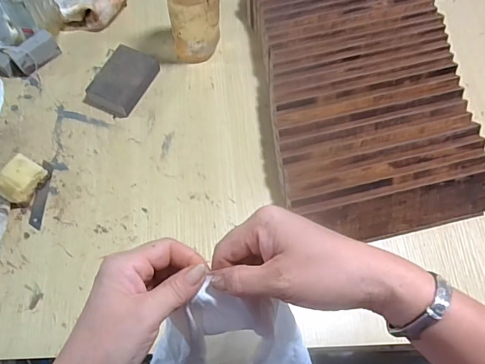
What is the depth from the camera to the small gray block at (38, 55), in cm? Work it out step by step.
Edges: (15, 65), (55, 39)
Physical size parallel to the image plane ≈ 7.4 cm
Size in the image = sqrt((55 - 15)^2 + (65 - 39)^2) = 48 px
Focal length ≈ 410 px
Depth = focal length * physical size / size in the image = 410 * 7.4 / 48 = 63.2 cm
